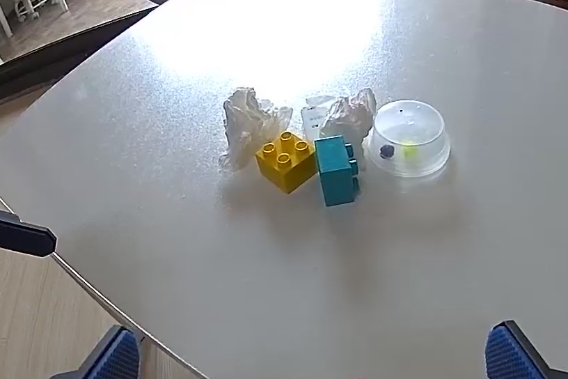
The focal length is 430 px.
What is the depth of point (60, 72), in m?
1.40
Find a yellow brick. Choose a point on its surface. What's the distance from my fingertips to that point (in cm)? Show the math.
Where the fingertips would meet: pixel (313, 329), depth ≈ 12.9 cm
Yellow brick: pixel (288, 163), depth ≈ 27.9 cm
Forward = object depth - fingertip depth = 27.9 - 12.9 = 15.0 cm
Right of the fingertips ≈ -1.5 cm
Down from the fingertips ≈ -6.8 cm
Straight-line distance = sqrt(forward^2 + right^2 + down^2) = sqrt(15.0^2 + (-1.5)^2 + (-6.8)^2) = 16.5 cm
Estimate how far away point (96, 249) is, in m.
0.28
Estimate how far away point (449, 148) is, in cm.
29.0
